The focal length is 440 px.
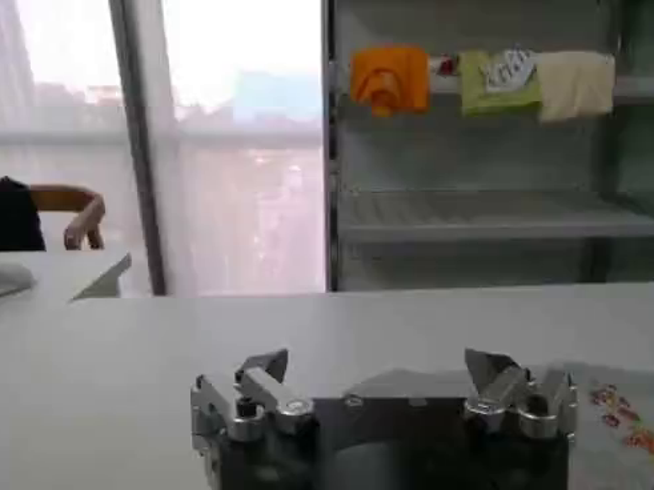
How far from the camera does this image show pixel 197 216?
175.3 centimetres

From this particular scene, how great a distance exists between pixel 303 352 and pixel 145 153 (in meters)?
1.469

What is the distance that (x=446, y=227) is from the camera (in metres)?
1.129

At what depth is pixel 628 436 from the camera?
0.307 m

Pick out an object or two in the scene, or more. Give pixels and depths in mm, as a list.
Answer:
- shirt (637, 421): 319 mm

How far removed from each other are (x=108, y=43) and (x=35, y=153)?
1.698 ft

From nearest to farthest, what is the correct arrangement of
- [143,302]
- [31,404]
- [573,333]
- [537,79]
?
[31,404]
[573,333]
[143,302]
[537,79]

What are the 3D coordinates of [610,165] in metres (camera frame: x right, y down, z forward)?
(0.949, -0.265, 1.412)

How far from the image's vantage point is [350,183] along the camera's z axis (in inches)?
58.19

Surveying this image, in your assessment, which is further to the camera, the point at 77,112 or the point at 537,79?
the point at 77,112

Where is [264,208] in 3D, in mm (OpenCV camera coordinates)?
(-238, -141, 1715)

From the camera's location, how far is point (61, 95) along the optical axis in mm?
1667

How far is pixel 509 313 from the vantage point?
20.65 inches

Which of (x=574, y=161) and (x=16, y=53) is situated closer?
(x=574, y=161)

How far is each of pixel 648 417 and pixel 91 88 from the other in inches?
73.63

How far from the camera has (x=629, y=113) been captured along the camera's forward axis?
1328 millimetres

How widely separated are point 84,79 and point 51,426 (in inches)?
63.96

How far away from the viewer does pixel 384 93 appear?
102.1 cm
